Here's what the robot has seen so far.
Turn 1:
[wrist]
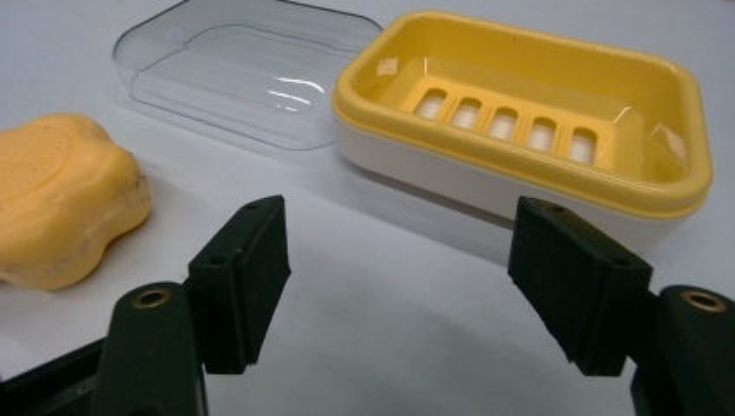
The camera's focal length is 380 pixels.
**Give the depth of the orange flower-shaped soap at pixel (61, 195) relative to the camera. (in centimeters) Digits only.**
11.2

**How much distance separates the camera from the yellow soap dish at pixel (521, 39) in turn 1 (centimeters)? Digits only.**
17.2

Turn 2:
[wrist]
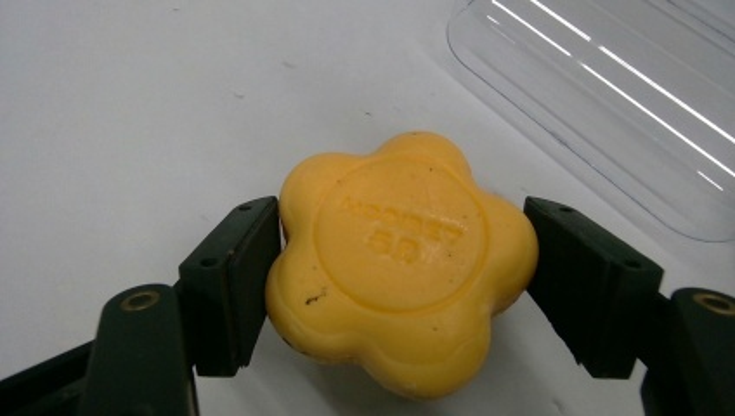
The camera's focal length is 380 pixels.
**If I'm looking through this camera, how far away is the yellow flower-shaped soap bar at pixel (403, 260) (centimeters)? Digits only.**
7.0

